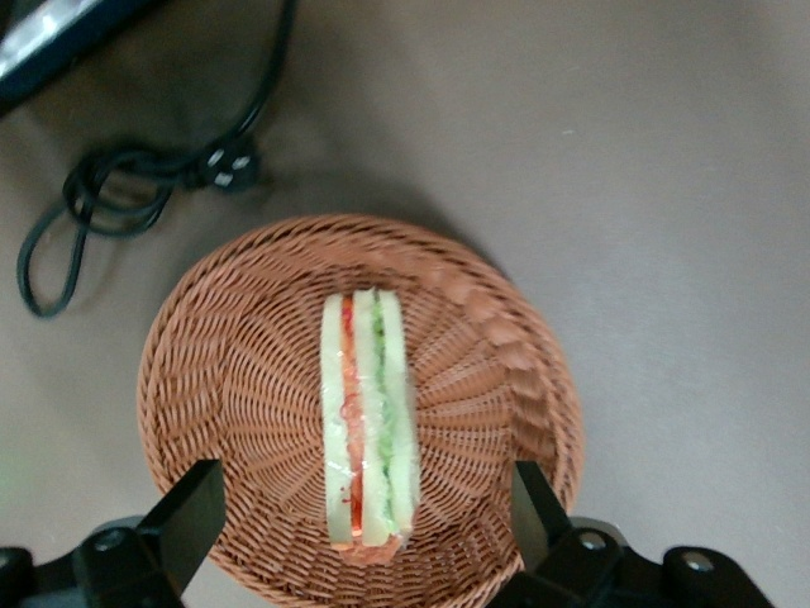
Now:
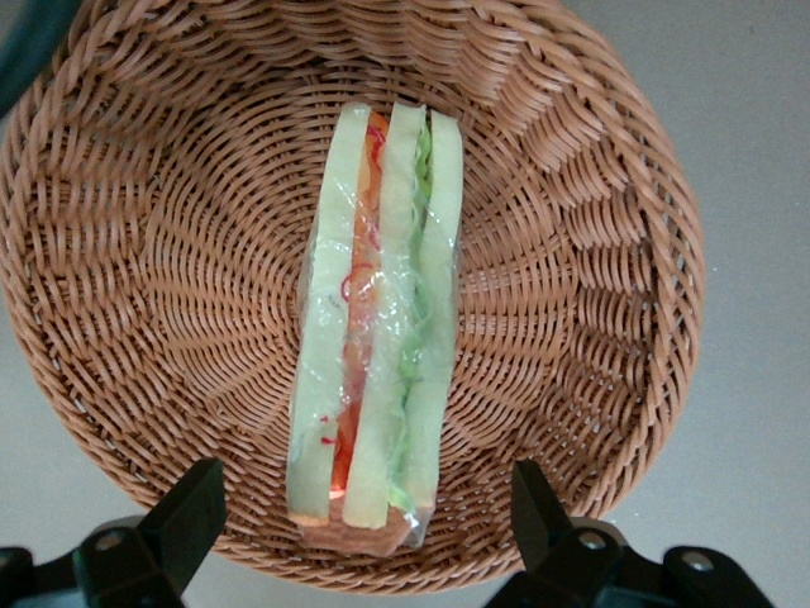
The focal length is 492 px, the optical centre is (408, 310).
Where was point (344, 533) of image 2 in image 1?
[364, 552]
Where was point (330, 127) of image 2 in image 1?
[323, 308]
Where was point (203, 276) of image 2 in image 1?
[263, 417]
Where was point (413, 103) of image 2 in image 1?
[367, 285]
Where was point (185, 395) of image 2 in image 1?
[265, 503]
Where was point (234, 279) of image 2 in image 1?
[283, 414]
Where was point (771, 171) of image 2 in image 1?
[606, 268]
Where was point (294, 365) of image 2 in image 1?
hidden
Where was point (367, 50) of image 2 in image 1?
[334, 262]
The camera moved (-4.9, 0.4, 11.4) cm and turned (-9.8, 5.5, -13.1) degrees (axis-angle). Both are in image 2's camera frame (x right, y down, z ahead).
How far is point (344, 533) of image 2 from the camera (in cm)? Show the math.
Same point in image 1: (364, 552)
Lens distortion: small
With the camera's turn undone = (364, 552) rotated by (9.8, -5.5, 13.1) degrees = (278, 438)
Parallax in y = 438 - 533 = -95 px
Pixels from centre = 438 - 310 = 128 px
Depth = (focal length * move down - pixels from centre * move ahead) / parallax = (492 * 0.4 - 128 * 11.4) / (-95) = (196.8 - 1459.2) / (-95) = -1262.4 / (-95) = 13.3 cm
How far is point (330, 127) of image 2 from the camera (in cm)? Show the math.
Same point in image 1: (323, 308)
Lens distortion: small
With the camera's turn undone = (323, 308) rotated by (9.8, -5.5, 13.1) degrees = (284, 197)
Parallax in y = 197 - 127 = 70 px
Pixels from centre = 197 - 310 = -113 px
Depth = (focal length * move down - pixels from centre * move ahead) / parallax = (492 * 0.4 - (-113) * 11.4) / 70 = (196.8 - (-1288.2)) / 70 = 1485 / 70 = 21.2 cm
